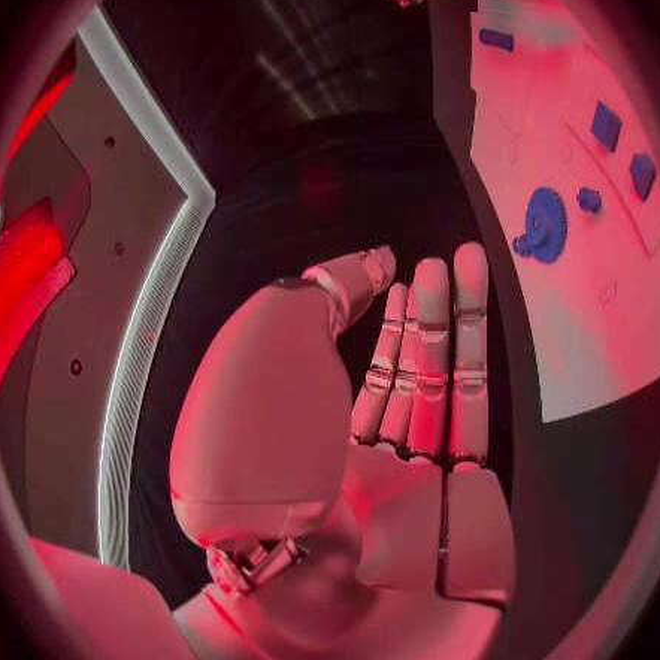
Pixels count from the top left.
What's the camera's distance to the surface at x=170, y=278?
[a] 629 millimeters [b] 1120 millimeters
b
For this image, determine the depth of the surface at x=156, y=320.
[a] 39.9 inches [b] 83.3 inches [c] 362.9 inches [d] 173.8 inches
a
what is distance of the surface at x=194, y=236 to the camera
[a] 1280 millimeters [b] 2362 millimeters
a
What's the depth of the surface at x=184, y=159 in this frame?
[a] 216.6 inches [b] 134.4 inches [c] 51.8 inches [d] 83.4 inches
c
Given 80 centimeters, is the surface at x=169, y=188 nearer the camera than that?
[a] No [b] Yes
a
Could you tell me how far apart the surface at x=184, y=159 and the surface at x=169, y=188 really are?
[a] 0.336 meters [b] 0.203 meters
a
